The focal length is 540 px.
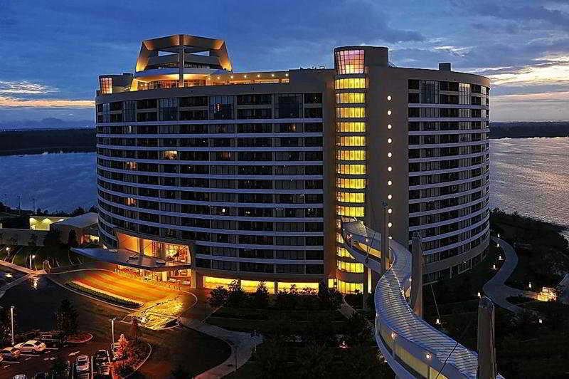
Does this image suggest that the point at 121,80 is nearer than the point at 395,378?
No

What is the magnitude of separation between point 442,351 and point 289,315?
100 feet

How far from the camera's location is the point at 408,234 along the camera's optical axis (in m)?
62.8

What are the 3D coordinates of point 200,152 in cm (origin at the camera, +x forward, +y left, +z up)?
(6431, 1003, 448)

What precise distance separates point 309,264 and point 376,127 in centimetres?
1756

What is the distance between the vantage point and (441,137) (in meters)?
64.9

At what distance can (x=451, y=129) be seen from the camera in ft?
216

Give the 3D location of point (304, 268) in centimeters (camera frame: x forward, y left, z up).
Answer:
(6222, -235, -912)

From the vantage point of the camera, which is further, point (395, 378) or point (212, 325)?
point (212, 325)

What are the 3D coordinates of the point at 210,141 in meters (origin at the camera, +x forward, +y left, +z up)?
(63.78, 8.76, 5.71)

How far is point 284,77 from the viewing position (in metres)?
67.2

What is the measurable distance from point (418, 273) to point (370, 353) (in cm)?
724

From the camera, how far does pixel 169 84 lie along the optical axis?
7412 cm

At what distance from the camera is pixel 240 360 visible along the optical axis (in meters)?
44.3

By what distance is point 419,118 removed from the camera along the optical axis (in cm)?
6269

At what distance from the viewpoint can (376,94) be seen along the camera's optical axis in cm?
6062

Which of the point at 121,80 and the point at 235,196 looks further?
the point at 121,80

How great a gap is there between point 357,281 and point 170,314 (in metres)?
20.9

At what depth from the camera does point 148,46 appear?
78062 mm

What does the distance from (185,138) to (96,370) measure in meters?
30.9

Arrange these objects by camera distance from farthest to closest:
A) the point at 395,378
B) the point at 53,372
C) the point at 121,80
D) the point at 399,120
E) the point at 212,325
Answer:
the point at 121,80 > the point at 399,120 > the point at 212,325 > the point at 53,372 > the point at 395,378

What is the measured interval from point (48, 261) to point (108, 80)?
27498mm

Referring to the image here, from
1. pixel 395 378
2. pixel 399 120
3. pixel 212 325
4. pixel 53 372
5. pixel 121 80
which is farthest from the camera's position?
pixel 121 80
